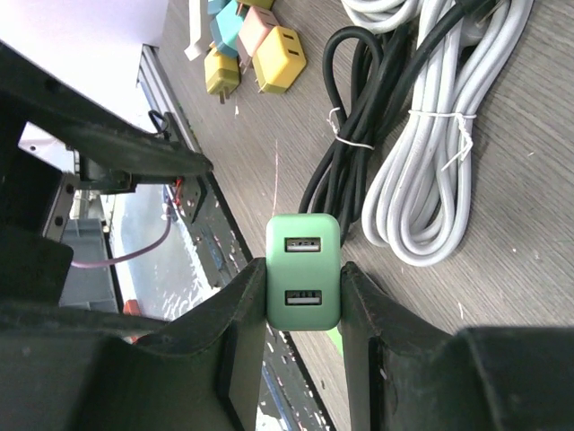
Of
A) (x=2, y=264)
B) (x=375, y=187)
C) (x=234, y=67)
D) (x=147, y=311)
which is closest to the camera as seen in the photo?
(x=2, y=264)

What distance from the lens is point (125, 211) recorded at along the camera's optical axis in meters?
0.966

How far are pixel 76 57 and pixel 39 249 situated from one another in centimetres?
66.9

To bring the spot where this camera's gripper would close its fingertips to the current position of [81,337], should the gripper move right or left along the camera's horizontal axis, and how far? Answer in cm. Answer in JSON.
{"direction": "left", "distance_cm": 2.6}

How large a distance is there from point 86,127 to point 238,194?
0.281 m

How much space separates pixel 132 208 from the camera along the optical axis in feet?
2.970

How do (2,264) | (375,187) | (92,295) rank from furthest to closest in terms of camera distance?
(92,295)
(375,187)
(2,264)

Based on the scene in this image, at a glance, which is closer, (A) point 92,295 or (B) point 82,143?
(B) point 82,143

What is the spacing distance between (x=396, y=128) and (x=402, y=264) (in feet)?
0.307

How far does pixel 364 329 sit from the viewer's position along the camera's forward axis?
0.286 ft

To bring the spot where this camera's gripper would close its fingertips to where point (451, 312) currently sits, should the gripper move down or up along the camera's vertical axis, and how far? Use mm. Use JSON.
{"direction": "down", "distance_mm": 40}

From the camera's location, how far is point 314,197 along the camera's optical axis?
12.12 inches

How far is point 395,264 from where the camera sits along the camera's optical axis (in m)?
0.269

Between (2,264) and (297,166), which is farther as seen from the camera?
(297,166)

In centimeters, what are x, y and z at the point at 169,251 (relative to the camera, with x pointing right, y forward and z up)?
(-20.0, 67.8, -6.2)

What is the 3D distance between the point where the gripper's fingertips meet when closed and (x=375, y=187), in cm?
10.0

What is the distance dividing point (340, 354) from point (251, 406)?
0.731 feet

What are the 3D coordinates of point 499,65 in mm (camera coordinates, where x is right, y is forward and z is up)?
(111, 195, 79)

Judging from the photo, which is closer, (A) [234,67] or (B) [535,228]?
(B) [535,228]

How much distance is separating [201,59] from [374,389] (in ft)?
1.789

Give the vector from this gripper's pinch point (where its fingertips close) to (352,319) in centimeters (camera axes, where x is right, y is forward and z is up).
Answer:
(1.3, -3.5, -1.1)

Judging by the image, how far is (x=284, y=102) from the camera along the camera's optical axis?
37.5 cm

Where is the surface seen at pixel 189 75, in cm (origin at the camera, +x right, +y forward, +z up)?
(-14.1, 57.9, 20.4)

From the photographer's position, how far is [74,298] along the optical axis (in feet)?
3.559

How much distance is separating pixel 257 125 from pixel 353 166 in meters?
0.180

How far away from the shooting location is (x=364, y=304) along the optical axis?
0.315 ft

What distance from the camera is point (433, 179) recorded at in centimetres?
22.3
